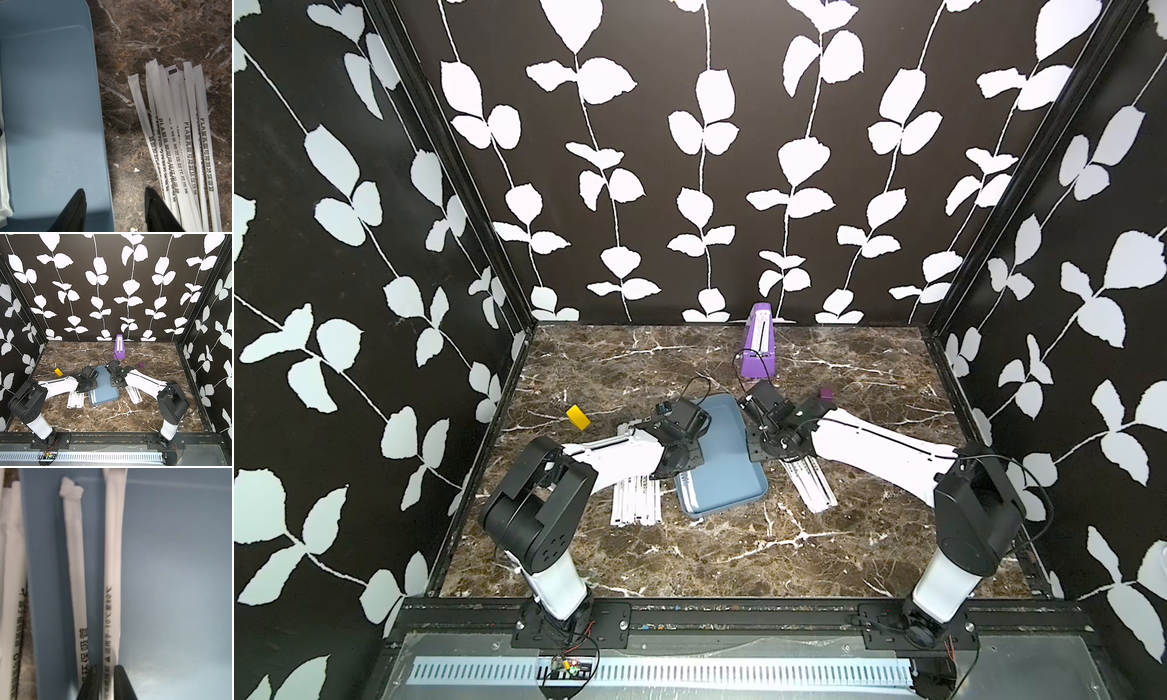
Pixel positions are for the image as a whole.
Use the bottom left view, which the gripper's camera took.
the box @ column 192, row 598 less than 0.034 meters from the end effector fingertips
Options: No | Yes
No
